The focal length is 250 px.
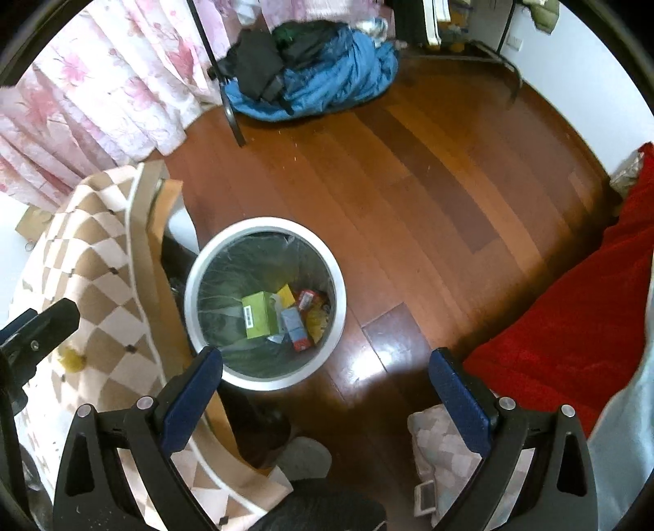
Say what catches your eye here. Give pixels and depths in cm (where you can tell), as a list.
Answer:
- red blanket (572,327)
- green box (260,315): 48.4 cm

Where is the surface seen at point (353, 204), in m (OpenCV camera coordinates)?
(0.077, -0.200, 0.666)

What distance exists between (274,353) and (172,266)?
13.03 inches

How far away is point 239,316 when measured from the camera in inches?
19.11

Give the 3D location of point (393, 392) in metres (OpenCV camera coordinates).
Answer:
(0.163, 0.275, 0.548)

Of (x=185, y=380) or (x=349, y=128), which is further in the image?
(x=349, y=128)

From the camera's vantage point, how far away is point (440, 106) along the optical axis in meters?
0.736

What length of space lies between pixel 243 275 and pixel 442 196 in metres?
0.577

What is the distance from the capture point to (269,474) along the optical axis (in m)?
0.245

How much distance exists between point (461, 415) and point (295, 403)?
568 millimetres

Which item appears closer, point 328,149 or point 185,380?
point 185,380

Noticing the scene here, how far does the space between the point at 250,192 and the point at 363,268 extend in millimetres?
407

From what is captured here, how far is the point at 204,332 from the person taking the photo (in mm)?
359

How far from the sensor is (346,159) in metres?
0.704

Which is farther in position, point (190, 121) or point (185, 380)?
point (190, 121)

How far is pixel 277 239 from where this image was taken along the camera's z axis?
394 millimetres

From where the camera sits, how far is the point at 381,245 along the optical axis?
63.2 cm

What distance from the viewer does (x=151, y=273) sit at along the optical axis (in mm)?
335
